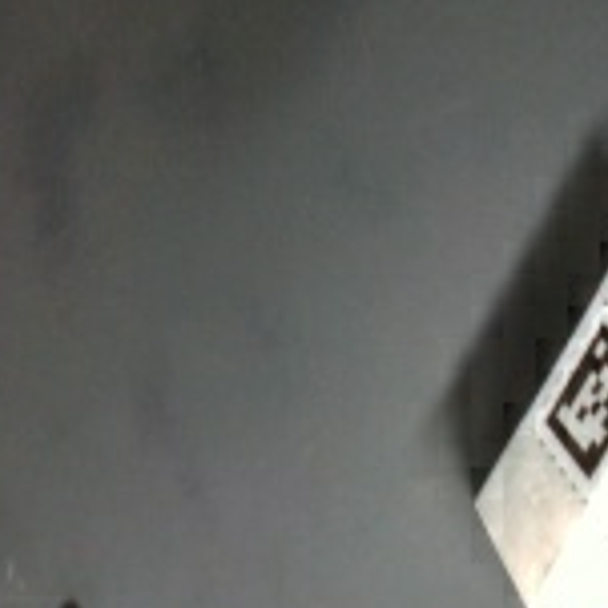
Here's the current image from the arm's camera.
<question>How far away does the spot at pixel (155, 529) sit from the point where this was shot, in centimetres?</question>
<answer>15.6 centimetres</answer>
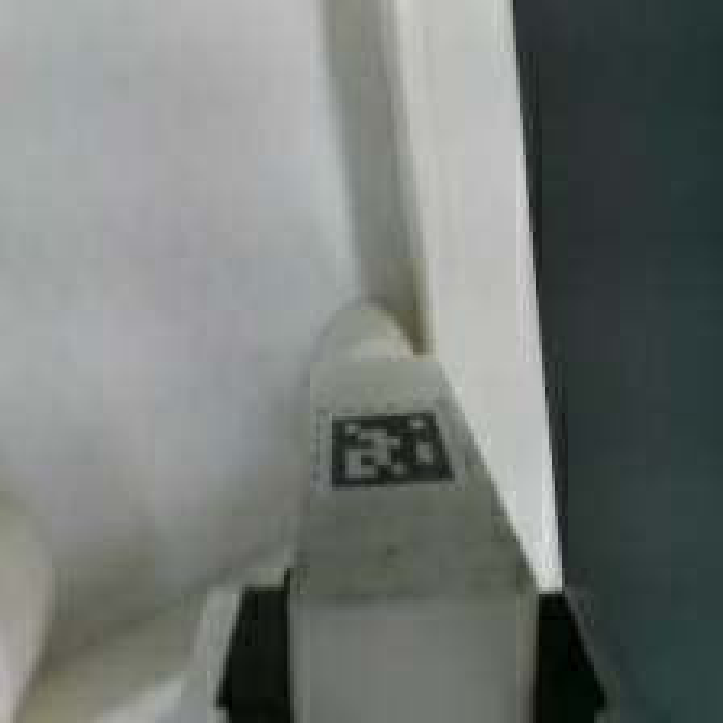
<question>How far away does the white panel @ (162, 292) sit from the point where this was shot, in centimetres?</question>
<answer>14.8 centimetres</answer>
